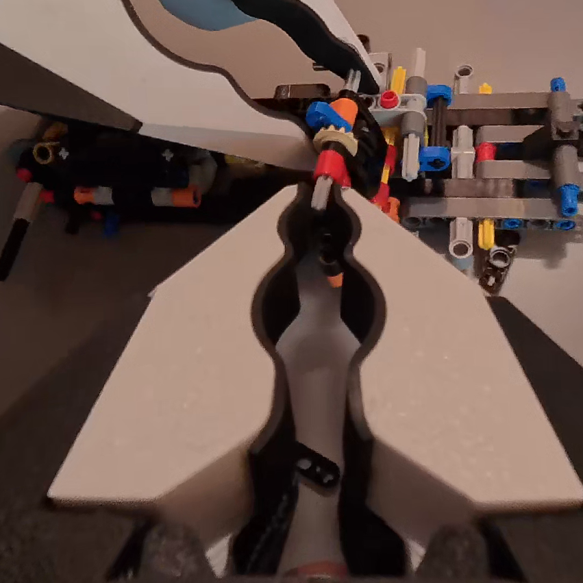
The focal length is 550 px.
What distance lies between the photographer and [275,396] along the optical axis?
0.078 meters

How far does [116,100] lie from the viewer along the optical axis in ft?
0.452

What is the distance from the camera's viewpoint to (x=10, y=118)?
25.8cm

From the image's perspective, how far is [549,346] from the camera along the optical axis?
0.084 meters

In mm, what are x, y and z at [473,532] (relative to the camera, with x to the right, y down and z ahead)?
(20, 26, 61)

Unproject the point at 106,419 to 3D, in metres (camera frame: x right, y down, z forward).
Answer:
(-0.024, 0.016, 0.076)

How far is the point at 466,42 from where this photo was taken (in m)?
0.218

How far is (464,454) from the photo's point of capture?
0.230 feet

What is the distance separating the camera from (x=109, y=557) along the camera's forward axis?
2.44 inches

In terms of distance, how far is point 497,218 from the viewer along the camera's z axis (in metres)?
0.172

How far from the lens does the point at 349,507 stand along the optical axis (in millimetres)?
164
